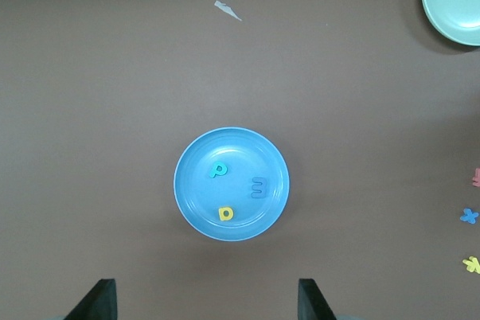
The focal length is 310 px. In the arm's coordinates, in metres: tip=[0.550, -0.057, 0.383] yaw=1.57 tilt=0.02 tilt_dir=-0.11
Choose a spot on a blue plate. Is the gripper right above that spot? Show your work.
Blue plate: pixel (231, 175)
Spot straight below the gripper: (222, 180)
Offset right in the image ≈ 0.016 m
Offset up in the image ≈ 0.008 m
Image right, in the arm's axes = (cos(yaw), sin(yaw)) = (cos(1.57), sin(1.57)) = (0.001, 1.000)
Image up, in the arm's axes = (-sin(yaw), cos(yaw)) = (-1.000, 0.001)
Move = offset right · image right + offset up · image up = 0.016 · (0.001, 1.000) + 0.008 · (-1.000, 0.001) = (-0.008, 0.016) m
Goal = tip + move = (0.550, -0.057) + (-0.008, 0.016) = (0.542, -0.041) m
Length of the move = √((-0.008)² + 0.016²) = 0.018 m
Lined up (within 0.02 m)? 0.018 < 0.02, so yes
